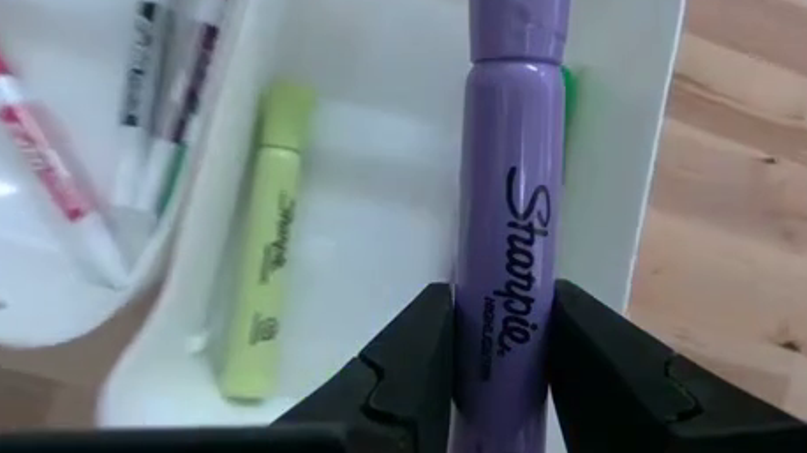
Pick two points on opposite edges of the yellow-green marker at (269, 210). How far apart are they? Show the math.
Real span ≈ 12.2 cm
Edges: (244, 401), (286, 83)
Apparent span = √((286 − 244)² + (401 − 83)²) = 321 px
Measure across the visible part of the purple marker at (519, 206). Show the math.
Real span ≈ 1.5 cm
Edges: (460, 204), (557, 208)
Apparent span = √((557 − 460)² + (208 − 204)²) = 97 px
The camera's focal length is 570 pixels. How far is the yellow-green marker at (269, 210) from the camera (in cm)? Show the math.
Depth = focal length × real span / apparent span = 570 × 12.2 / 321 = 21.7 cm
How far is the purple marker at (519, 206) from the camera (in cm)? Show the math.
Depth = focal length × real span / apparent span = 570 × 1.5 / 97 = 8.8 cm
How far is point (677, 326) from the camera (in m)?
0.263
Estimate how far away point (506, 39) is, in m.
0.087
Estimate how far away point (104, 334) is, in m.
0.219
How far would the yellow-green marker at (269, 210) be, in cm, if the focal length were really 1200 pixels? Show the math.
Depth = focal length × real span / apparent span = 1200 × 12.2 / 321 = 45.6 cm
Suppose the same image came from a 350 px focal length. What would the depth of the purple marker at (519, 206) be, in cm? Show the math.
Depth = focal length × real span / apparent span = 350 × 1.5 / 97 = 5.4 cm
